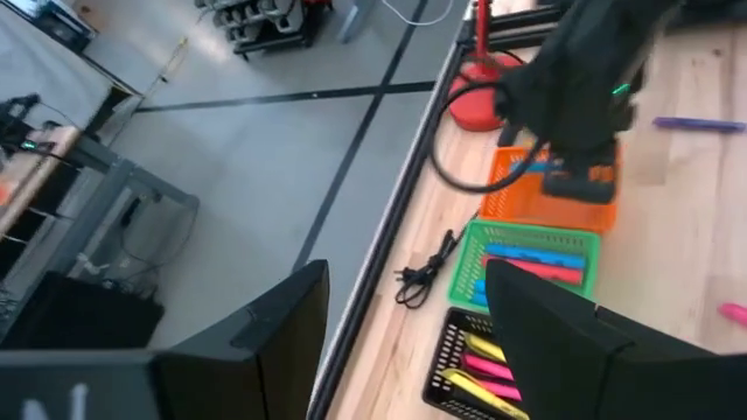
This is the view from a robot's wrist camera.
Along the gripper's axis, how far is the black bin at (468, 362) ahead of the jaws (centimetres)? 27.0 centimetres
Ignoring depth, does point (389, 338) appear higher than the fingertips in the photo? no
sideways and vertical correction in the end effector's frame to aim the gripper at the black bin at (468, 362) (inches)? right: 3.9 inches / down: 10.6 inches
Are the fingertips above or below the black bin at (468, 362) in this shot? above
